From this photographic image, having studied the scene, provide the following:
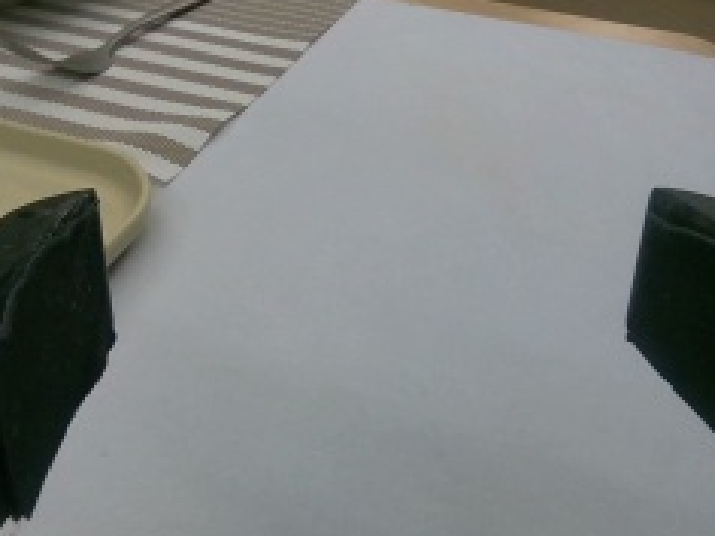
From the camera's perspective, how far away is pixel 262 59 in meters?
0.331

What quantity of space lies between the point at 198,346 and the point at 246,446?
0.035 meters

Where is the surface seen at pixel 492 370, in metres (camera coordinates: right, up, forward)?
(0.037, -0.028, 0.185)

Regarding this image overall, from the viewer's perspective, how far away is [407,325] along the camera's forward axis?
7.70 inches

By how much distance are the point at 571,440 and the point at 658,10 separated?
4.757 feet

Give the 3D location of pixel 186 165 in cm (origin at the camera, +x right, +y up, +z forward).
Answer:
(-6.6, 4.0, 24.8)

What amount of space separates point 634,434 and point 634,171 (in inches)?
5.43

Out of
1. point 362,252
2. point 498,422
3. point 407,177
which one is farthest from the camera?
point 407,177

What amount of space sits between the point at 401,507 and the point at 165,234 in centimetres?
11.8

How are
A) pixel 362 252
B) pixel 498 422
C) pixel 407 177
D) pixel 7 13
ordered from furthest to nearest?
pixel 7 13
pixel 407 177
pixel 362 252
pixel 498 422

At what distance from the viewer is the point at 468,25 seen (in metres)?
0.391

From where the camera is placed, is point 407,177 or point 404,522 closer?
point 404,522

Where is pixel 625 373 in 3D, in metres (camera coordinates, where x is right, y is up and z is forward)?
(0.075, -0.029, 0.189)

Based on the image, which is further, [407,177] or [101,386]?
[407,177]

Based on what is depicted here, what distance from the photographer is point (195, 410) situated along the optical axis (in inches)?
6.52

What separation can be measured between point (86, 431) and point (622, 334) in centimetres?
15.2

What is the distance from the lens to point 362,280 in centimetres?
20.9

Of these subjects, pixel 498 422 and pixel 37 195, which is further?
pixel 37 195

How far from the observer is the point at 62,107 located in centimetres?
27.4

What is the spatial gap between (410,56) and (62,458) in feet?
0.888

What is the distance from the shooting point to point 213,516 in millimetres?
145

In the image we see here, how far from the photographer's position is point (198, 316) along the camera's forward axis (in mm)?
190

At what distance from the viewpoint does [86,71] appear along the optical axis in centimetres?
29.9
